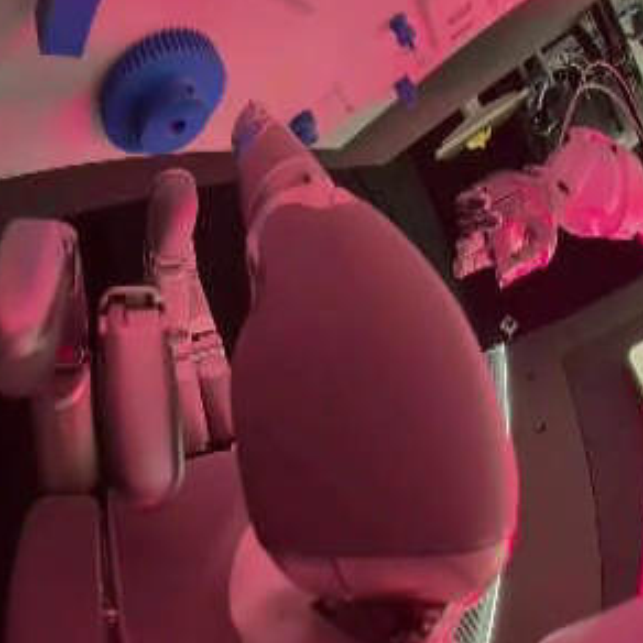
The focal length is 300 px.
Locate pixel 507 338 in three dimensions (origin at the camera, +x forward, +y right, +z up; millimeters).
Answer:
(2764, 1881, -175)

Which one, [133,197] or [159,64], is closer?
[159,64]

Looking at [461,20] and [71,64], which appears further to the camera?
[461,20]

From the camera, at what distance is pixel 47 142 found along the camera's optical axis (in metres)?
0.09

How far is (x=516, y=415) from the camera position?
210.1 cm

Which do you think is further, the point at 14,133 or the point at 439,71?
the point at 439,71

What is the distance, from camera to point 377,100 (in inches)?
11.36

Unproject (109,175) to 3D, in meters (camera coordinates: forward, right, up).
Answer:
(0.149, -0.136, 0.075)

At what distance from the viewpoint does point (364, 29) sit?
0.16 metres

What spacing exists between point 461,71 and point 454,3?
0.753ft

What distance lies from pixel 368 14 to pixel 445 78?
0.871 feet

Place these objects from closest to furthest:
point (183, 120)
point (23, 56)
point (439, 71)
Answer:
point (23, 56)
point (183, 120)
point (439, 71)

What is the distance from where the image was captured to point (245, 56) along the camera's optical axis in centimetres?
12.6

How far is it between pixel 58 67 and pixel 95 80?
1.8 centimetres

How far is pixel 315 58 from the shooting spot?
0.16 metres

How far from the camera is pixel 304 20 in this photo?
0.407 ft

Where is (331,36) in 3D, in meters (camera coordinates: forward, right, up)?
(0.149, 0.013, 0.138)

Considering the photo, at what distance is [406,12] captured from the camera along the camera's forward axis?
0.525 ft

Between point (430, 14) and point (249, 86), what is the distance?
14.2 cm

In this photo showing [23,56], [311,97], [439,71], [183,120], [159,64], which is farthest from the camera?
[439,71]

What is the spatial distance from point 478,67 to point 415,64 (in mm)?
218

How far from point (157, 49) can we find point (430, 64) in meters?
0.30

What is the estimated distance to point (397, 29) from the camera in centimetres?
16.5
